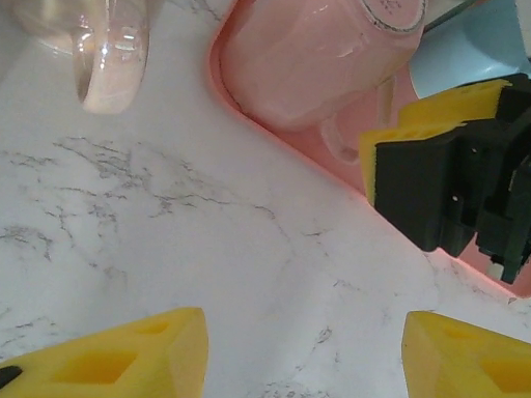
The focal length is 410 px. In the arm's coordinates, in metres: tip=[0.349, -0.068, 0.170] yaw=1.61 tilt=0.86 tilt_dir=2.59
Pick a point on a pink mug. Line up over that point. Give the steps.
Pink mug: at (328, 35)
Where the gripper would land: (154, 293)
Offset right in the image ≈ 0.048 m
Offset up in the image ≈ 0.122 m
Image right, in the arm's axes = (cos(yaw), sin(yaw)) = (cos(1.61), sin(1.61)) = (-0.039, 0.999)
Image up, in the arm's axes = (-sin(yaw), cos(yaw)) = (-0.999, -0.039)
Move = offset right * image right + offset up * image up = 0.048 * (-0.039, 0.999) + 0.122 * (-0.999, -0.039) = (-0.124, 0.043) m
New position = tip + move = (0.349, -0.068) + (-0.124, 0.043) = (0.225, -0.025) m
Length of the move = sqrt((-0.124)^2 + 0.043^2) = 0.131 m
Lined up before moving (within 0.02 m)? 0.131 >= 0.02, so no
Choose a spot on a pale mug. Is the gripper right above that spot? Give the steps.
Pale mug: at (90, 6)
Where the gripper would land: (154, 293)
Offset right in the image ≈ -0.049 m
Offset up in the image ≈ 0.105 m
Image right, in the arm's axes = (cos(yaw), sin(yaw)) = (cos(1.61), sin(1.61)) = (-0.039, 0.999)
Image up, in the arm's axes = (-sin(yaw), cos(yaw)) = (-0.999, -0.039)
Move = offset right * image right + offset up * image up = -0.049 * (-0.039, 0.999) + 0.105 * (-0.999, -0.039) = (-0.103, -0.053) m
New position = tip + move = (0.349, -0.068) + (-0.103, -0.053) = (0.246, -0.121) m
Length of the move = sqrt((-0.103)^2 + (-0.053)^2) = 0.116 m
Lined up (within 0.02 m)? 0.116 >= 0.02, so no
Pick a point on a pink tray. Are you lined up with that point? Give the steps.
Pink tray: at (356, 118)
Where the gripper would land: (154, 293)
Offset right in the image ≈ 0.141 m
Offset up in the image ≈ 0.132 m
Image right, in the arm's axes = (cos(yaw), sin(yaw)) = (cos(1.61), sin(1.61)) = (-0.039, 0.999)
Image up, in the arm's axes = (-sin(yaw), cos(yaw)) = (-0.999, -0.039)
Move = offset right * image right + offset up * image up = 0.141 * (-0.039, 0.999) + 0.132 * (-0.999, -0.039) = (-0.137, 0.136) m
New position = tip + move = (0.349, -0.068) + (-0.137, 0.136) = (0.212, 0.068) m
Length of the move = sqrt((-0.137)^2 + 0.136^2) = 0.193 m
Lined up (within 0.02 m)? 0.193 >= 0.02, so no
